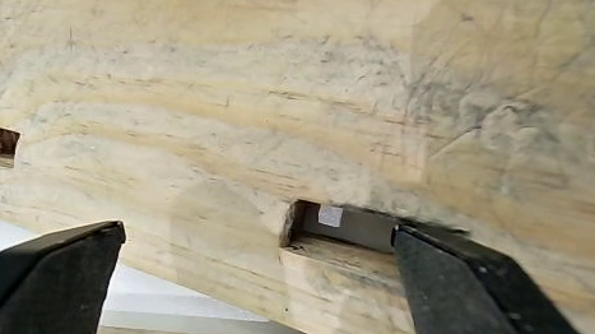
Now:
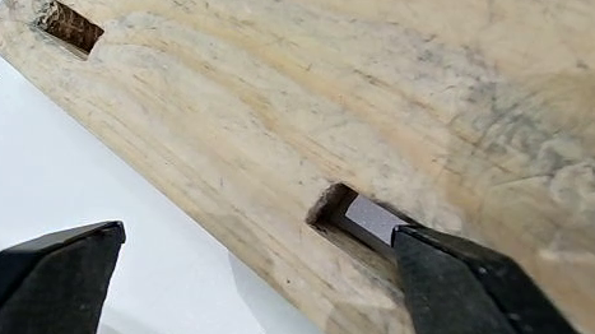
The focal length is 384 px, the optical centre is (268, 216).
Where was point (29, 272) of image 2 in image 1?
on the gripper
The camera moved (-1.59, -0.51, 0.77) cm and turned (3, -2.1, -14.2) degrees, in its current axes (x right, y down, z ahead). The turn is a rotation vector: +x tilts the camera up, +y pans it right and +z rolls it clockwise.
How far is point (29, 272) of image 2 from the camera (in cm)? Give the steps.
Match in image 1: it moves with the camera, so can't triangulate
Estimated depth ≈ 6.5 cm
